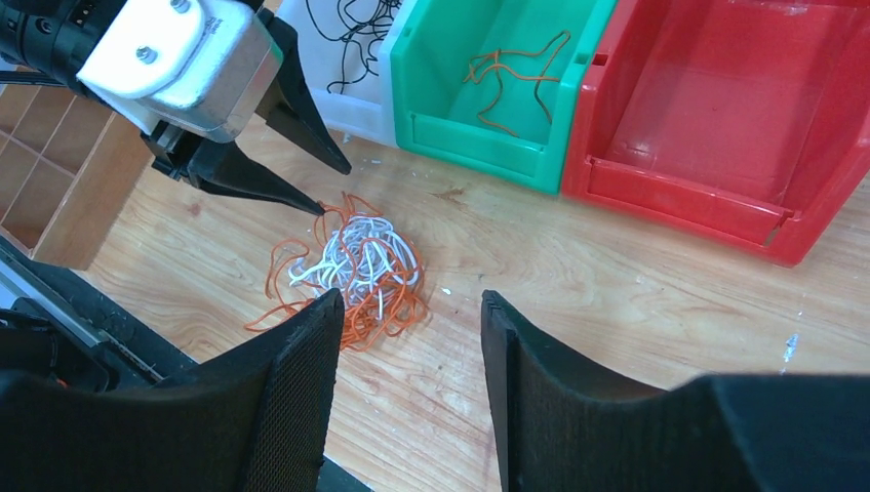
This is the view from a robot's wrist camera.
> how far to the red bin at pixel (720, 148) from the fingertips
22.5 cm.
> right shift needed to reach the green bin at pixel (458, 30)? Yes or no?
Yes.
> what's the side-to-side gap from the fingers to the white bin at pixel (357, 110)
Left: 4.9 cm.
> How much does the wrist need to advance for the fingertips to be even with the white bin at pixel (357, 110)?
20.2 cm.
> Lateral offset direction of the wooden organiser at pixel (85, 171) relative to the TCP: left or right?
Left.
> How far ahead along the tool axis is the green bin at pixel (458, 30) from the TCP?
23.6 cm.
